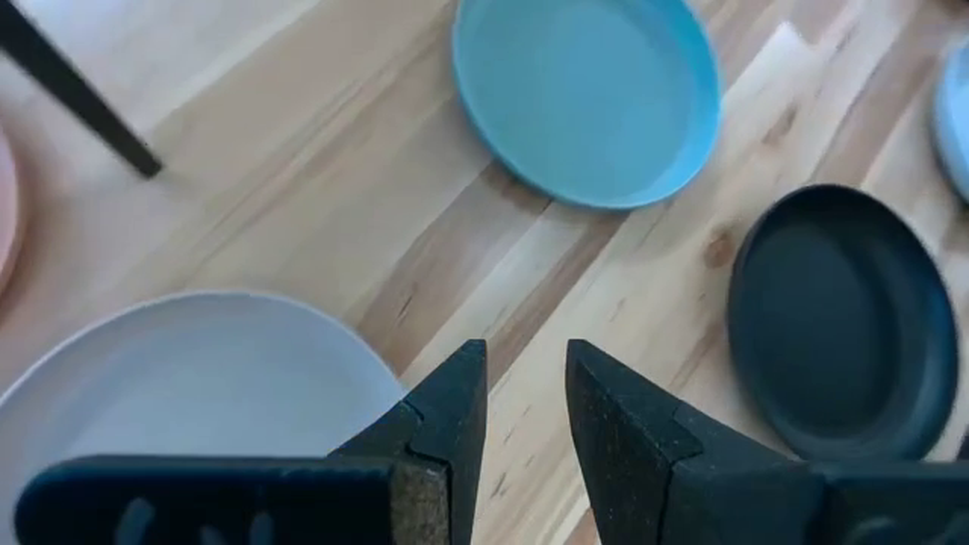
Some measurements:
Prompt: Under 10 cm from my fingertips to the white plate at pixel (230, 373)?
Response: No.

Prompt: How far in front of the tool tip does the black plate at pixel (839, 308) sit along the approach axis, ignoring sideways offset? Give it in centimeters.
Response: About 23.1 cm.

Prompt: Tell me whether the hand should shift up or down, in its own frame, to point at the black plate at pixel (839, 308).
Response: Down.

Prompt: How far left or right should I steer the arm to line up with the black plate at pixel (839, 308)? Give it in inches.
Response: Right: 9.7 in.

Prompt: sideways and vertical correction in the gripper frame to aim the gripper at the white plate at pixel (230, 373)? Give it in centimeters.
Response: Left: 13.7 cm and down: 7.1 cm.

